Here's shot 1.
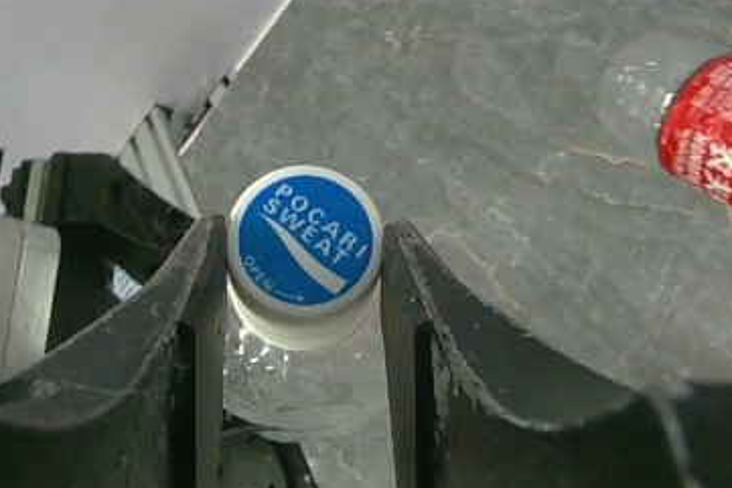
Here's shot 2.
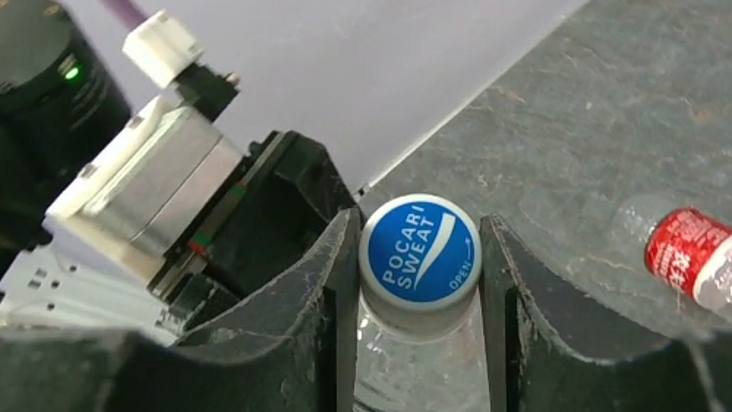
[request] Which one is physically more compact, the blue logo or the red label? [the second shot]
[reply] the blue logo
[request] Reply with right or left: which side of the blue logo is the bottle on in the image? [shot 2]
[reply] right
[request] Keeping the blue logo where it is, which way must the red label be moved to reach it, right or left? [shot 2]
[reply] left
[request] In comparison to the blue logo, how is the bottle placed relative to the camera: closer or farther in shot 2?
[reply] farther
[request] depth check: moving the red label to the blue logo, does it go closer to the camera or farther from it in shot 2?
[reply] closer
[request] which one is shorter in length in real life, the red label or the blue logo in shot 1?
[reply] the blue logo
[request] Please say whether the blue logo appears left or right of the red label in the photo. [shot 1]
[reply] left
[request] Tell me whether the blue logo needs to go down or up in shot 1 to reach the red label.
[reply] up
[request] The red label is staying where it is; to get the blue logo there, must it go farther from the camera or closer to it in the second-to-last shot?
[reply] farther
